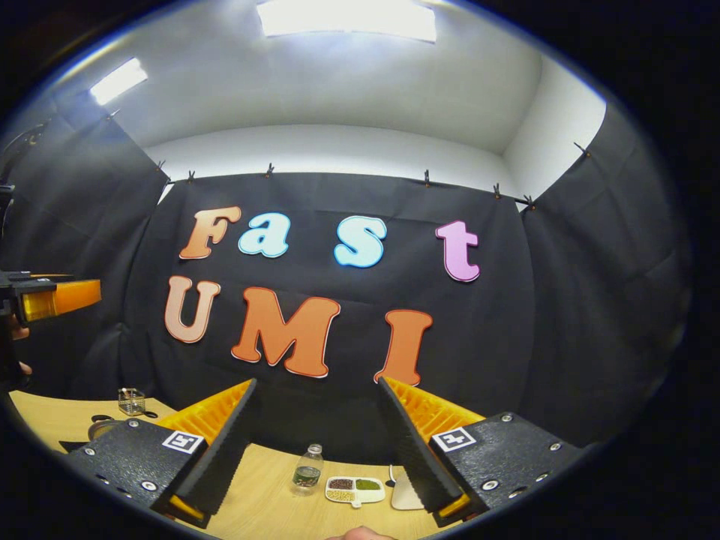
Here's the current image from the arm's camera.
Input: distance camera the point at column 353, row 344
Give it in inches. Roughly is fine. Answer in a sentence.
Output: The point at column 353, row 344 is at a depth of 28 inches.
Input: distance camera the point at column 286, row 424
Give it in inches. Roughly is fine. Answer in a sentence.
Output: The point at column 286, row 424 is at a depth of 24 inches.
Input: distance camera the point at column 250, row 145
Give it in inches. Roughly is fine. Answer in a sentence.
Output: The point at column 250, row 145 is at a depth of 89 inches.
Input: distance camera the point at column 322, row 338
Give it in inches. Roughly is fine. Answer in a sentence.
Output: The point at column 322, row 338 is at a depth of 28 inches.
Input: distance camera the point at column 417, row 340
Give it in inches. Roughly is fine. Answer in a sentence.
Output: The point at column 417, row 340 is at a depth of 27 inches.
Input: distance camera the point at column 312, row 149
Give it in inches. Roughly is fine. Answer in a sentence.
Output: The point at column 312, row 149 is at a depth of 96 inches.
